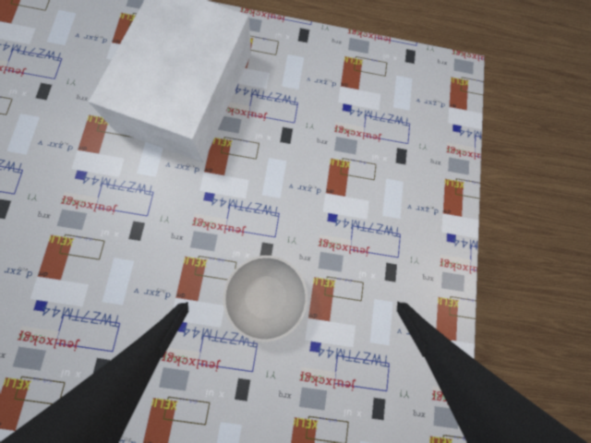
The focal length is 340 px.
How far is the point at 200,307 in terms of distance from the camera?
435 mm

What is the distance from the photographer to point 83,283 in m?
0.429

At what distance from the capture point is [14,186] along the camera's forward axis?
0.446 m

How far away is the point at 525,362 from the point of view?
1.325 meters

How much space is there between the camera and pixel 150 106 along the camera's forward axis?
40.6 centimetres

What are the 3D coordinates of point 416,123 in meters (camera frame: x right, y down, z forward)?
(0.184, -0.149, 0.517)

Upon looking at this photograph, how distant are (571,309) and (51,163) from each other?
1771 millimetres

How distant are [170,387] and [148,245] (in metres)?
0.176

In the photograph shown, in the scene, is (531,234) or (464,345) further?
(531,234)

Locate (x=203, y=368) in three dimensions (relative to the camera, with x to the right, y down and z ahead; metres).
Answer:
(-0.113, 0.181, 0.420)

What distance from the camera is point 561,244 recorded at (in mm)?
1441

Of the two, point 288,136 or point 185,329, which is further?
point 288,136

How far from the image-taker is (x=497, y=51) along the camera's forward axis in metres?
1.620

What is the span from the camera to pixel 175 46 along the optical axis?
1.397 feet

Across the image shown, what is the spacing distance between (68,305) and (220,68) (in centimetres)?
34.9

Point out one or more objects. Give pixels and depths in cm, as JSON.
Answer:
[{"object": "box", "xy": [174, 74], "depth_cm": 41.8}, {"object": "bowl", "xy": [265, 298], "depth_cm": 44.0}]

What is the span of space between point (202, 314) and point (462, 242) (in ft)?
1.208
